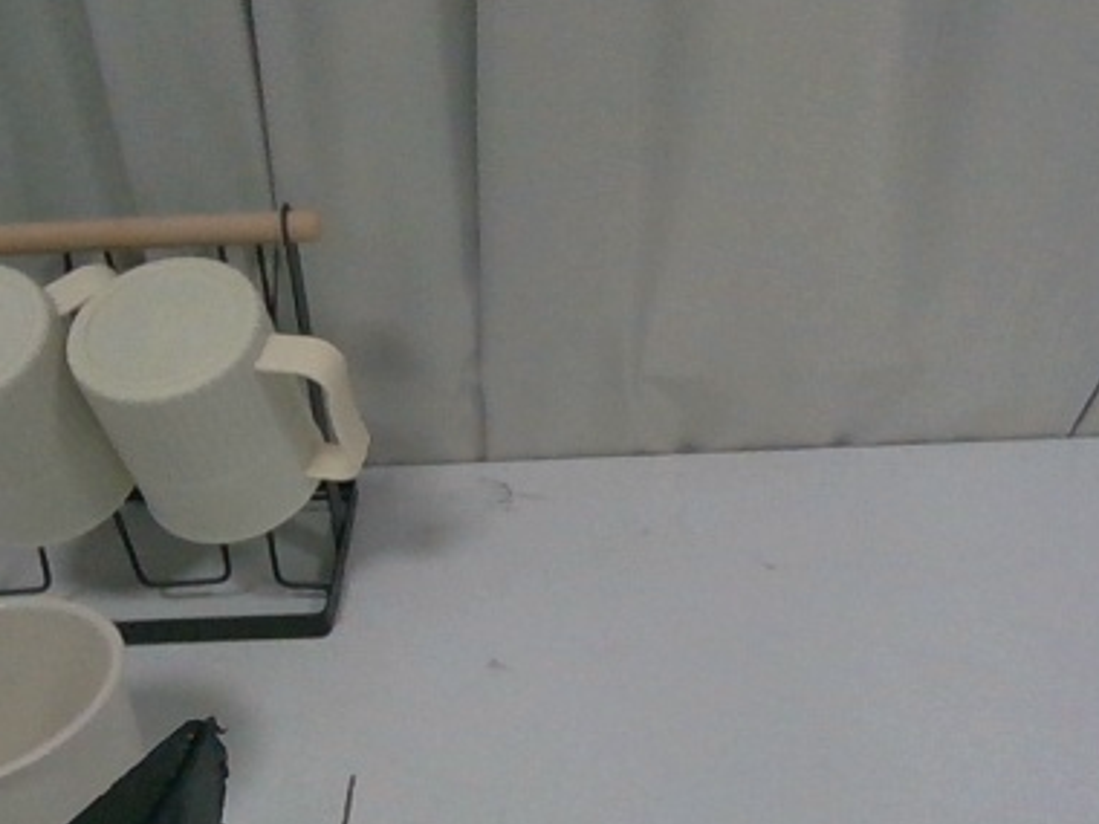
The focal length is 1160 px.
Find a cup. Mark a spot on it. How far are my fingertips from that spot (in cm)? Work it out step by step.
Where the fingertips would meet: at (644, 726), depth ≈ 10.0 cm
Cup: at (189, 380), depth ≈ 41.6 cm
Ahead = object depth − fingertip depth = 41.6 − 10.0 = 31.6 cm
Right of the fingertips ≈ -14.0 cm
Down from the fingertips ≈ -5.4 cm
Straight-line distance = √(ahead² + right² + down²) = √(31.6² + (-14.0)² + (-5.4)²) = 35.0 cm
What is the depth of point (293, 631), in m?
0.520
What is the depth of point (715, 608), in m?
0.531
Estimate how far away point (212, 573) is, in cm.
54.7
